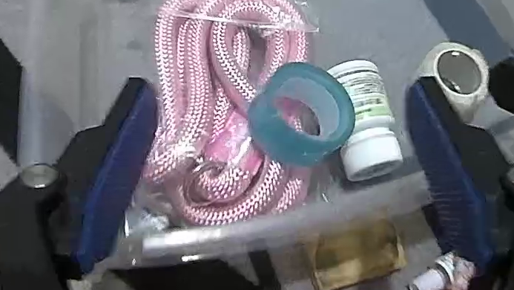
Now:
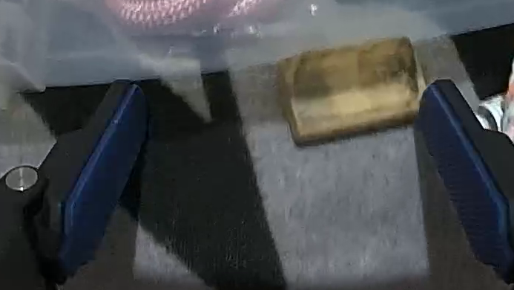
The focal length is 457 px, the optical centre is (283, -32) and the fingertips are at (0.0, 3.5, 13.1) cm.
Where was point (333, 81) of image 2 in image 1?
[342, 255]
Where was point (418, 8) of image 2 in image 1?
[400, 189]
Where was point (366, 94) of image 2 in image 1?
[364, 260]
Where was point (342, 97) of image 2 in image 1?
[348, 264]
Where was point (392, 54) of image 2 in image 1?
[381, 234]
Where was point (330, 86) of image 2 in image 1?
[339, 259]
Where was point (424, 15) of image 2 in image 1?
[404, 194]
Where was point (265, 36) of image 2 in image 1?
[295, 228]
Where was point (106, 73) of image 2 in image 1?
[180, 256]
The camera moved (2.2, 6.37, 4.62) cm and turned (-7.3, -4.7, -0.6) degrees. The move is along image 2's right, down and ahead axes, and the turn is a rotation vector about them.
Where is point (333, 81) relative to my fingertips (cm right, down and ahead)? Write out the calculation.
In image 1: (342, 255)
Lens distortion: too large to triangulate
Depth ≈ 12.2 cm
Right of the camera = (x − centre x) × depth ÷ focal length = (333 − 283) × 12.2 ÷ 457 = 1.3 cm
Down from the camera = (y − centre y) × depth ÷ focal length = (81 − (-32)) × 12.2 ÷ 457 = 3.0 cm
Offset = (right, down, depth) − fingertips = (1.3, 3.0, 12.2) − (0.0, 3.5, 13.1) = (1.3, -0.5, -0.9) cm
Between the fingers? yes
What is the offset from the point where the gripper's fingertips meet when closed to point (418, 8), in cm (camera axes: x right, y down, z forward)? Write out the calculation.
In image 1: (400, 189)
Lens distortion: too large to triangulate
Depth ≈ 12.0 cm
Right of the camera ≈ 3.7 cm
Down from the camera ≈ 1.1 cm
Offset = (right, down, depth) − fingertips = (3.7, 1.1, 12.0) − (0.0, 3.5, 13.1) = (3.7, -2.4, -1.1) cm
Between the fingers? no
